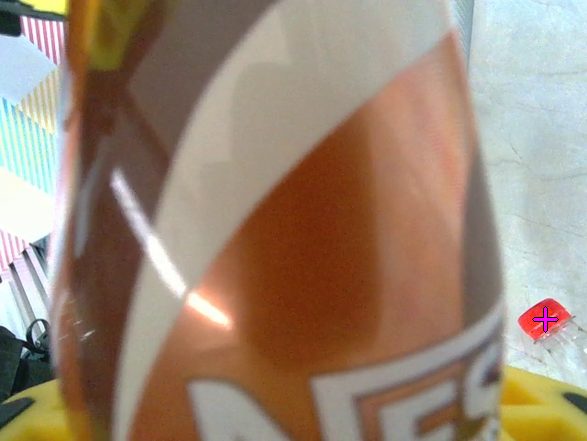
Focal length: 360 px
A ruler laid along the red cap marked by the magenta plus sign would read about 3.0 centimeters.
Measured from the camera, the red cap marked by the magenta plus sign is 24.2 centimeters away.
